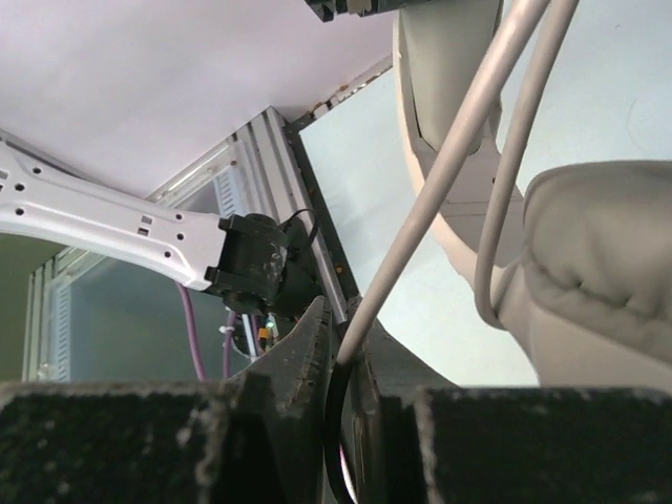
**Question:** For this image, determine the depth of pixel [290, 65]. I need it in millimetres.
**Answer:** 638mm

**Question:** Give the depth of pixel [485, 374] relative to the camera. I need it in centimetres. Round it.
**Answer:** 40cm

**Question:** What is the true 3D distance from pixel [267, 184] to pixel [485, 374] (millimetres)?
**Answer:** 384mm

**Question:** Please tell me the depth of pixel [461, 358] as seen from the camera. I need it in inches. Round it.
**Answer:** 16in

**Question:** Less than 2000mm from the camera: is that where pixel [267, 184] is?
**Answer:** yes

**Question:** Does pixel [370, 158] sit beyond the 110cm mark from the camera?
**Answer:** no

